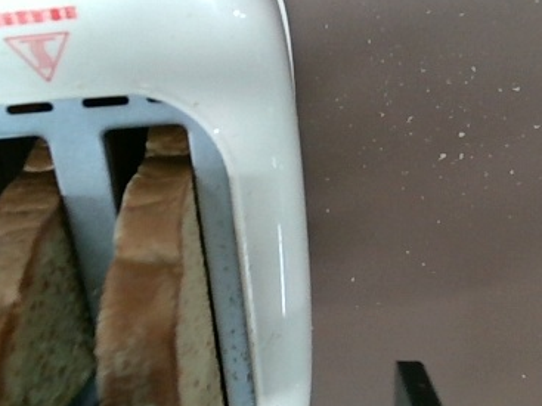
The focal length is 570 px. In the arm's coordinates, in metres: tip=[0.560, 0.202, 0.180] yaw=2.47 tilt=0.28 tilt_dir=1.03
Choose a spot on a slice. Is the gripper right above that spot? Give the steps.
Slice: at (157, 352)
Going straight down, the gripper lands at: (264, 323)
Offset right in the image ≈ -0.020 m
Offset up in the image ≈ 0.038 m (measured parallel to the ground, though from here the point appears below the landing spot)
Image right, in the arm's axes = (cos(yaw), sin(yaw)) = (cos(2.47), sin(2.47)) = (-0.783, 0.622)
Image up, in the arm's axes = (-sin(yaw), cos(yaw)) = (-0.622, -0.783)
Move = offset right × image right + offset up × image up = -0.020 × (-0.783, 0.622) + 0.038 × (-0.622, -0.783) = (-0.008, -0.042) m
Goal = tip + move = (0.560, 0.202) + (-0.008, -0.042) = (0.552, 0.160) m
Distance to move = √((-0.008)² + (-0.042)²) = 0.043 m
Lined up (within 0.02 m)? 0.043 ≥ 0.02, so no
